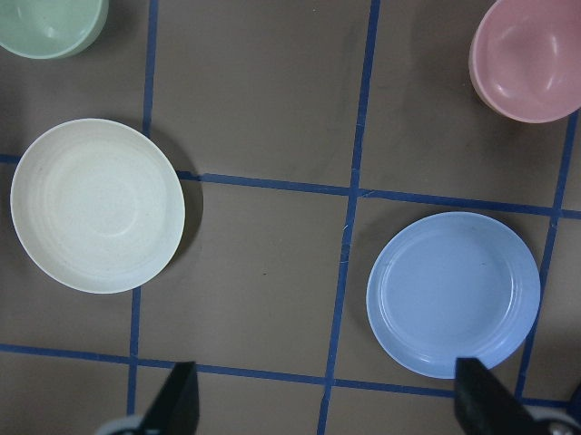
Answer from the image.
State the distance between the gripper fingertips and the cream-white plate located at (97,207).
16.6 inches.
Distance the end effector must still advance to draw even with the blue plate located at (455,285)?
13.6 inches.
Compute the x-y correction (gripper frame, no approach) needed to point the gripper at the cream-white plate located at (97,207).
Left 9.6 inches, then up 1.2 inches.
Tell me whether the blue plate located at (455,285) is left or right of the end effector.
Right.
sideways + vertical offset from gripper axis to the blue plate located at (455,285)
Right 7.2 inches, then down 2.5 inches.
